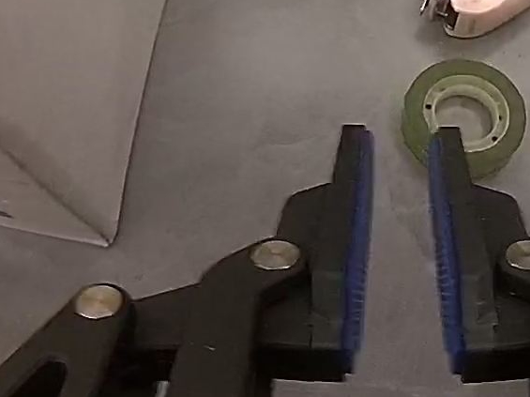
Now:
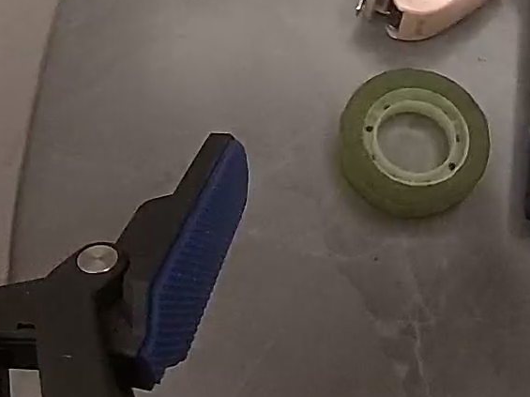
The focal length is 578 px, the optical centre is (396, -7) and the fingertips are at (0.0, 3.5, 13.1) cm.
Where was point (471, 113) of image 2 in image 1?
[512, 96]
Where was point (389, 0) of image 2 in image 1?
[447, 4]
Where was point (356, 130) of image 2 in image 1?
[418, 108]
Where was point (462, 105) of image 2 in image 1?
[505, 90]
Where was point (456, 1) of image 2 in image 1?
[503, 5]
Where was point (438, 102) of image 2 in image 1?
[485, 87]
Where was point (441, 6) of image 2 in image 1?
[490, 8]
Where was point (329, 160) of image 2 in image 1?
[395, 130]
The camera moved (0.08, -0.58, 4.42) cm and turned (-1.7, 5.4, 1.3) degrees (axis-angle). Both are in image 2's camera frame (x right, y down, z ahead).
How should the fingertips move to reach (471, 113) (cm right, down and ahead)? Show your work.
In image 1: (512, 96)
Lens distortion: small
Without the rotation = (512, 96) rotated by (1.7, -5.4, -1.3) degrees = (458, 75)
Shift in y = 75 - 113 = -38 px
Pixels from centre = 75 - (-7) = 82 px
Depth = (focal length * move down - pixels from centre * move ahead) / shift = (578 * (-0.58) - 82 * 4.42) / (-38) = (-335.24 - 362.44) / (-38) = -697.68 / (-38) = 18.4 cm
Right of the camera = (x - centre x) * depth / focal length = (471 - 396) * 18.4 / 578 = 2.4 cm
Down from the camera = (y - centre y) * depth / focal length = (113 - (-7)) * 18.4 / 578 = 3.8 cm
From the fingertips = (right, down, depth) - fingertips = (2.4, 3.8, 18.4) - (0.0, 3.5, 13.1) = (2.4, 0.3, 5.3) cm
Would the fingertips close on that exact spot? no
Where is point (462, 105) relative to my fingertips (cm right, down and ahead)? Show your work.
In image 1: (505, 90)
Lens distortion: small
Without the rotation = (505, 90) rotated by (1.7, -5.4, -1.3) degrees = (451, 69)
Shift in y = 69 - 105 = -36 px
Pixels from centre = 69 - (-7) = 76 px
Depth = (focal length * move down - pixels from centre * move ahead) / shift = (578 * (-0.58) - 76 * 4.42) / (-36) = (-335.24 - 335.92) / (-36) = -671.16 / (-36) = 18.6 cm
Right of the camera = (x - centre x) * depth / focal length = (462 - 396) * 18.6 / 578 = 2.1 cm
Down from the camera = (y - centre y) * depth / focal length = (105 - (-7)) * 18.6 / 578 = 3.6 cm
From the fingertips = (right, down, depth) - fingertips = (2.1, 3.6, 18.6) - (0.0, 3.5, 13.1) = (2.1, 0.1, 5.5) cm
Would the fingertips close on that exact spot? no
